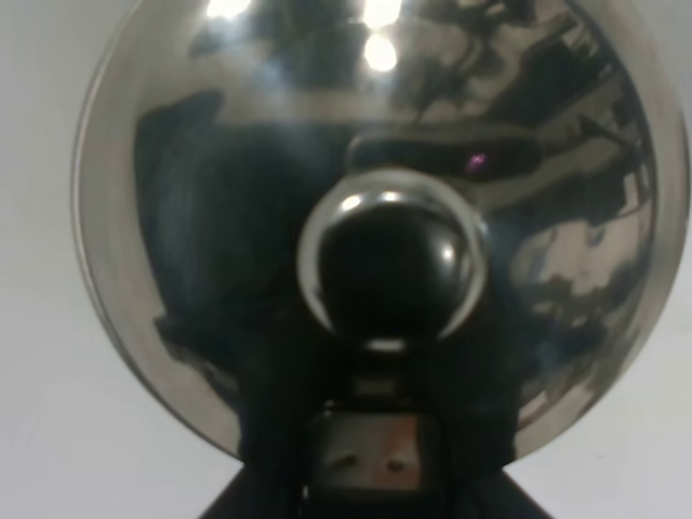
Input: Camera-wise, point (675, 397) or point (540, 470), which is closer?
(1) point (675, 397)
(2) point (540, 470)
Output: (1)
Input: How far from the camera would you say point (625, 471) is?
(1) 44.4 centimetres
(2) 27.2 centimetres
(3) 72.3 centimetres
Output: (2)
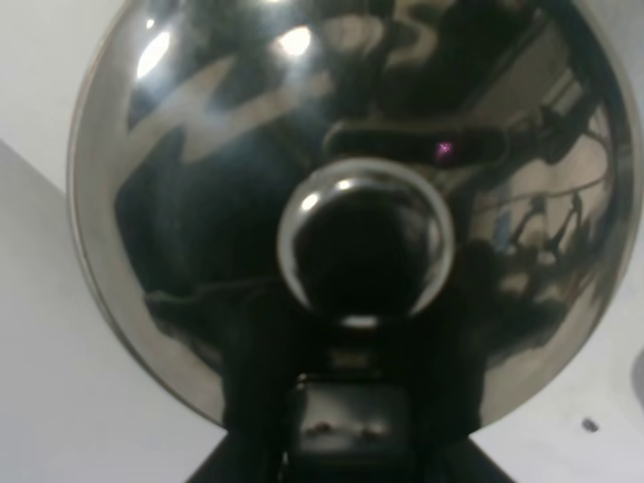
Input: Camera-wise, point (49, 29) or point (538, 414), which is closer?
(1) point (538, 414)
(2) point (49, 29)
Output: (2)
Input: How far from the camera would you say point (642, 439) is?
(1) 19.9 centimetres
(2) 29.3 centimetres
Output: (2)
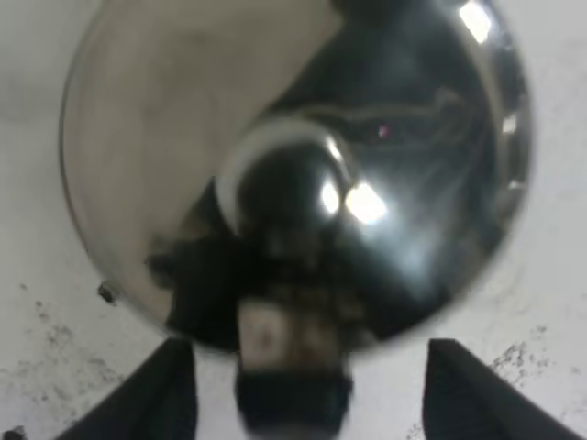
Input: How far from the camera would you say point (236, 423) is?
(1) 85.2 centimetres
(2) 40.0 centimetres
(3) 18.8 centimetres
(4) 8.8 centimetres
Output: (3)
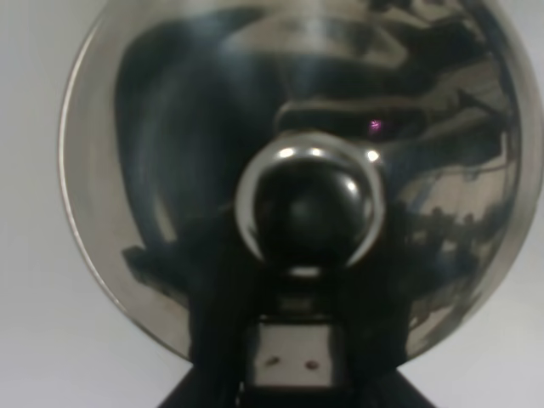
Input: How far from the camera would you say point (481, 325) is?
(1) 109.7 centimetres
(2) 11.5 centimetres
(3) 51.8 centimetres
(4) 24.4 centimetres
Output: (4)
